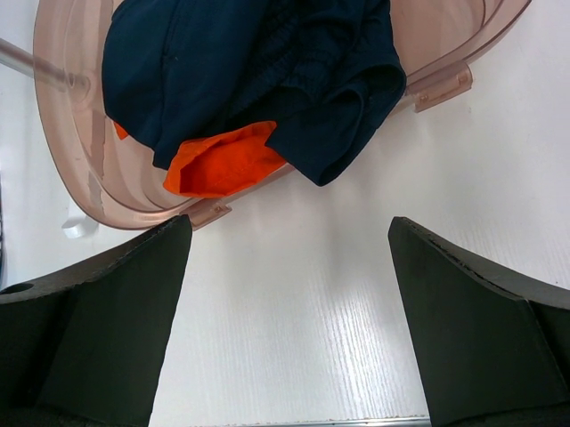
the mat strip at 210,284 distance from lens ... Not found
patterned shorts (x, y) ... Not found
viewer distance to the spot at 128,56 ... 250 mm
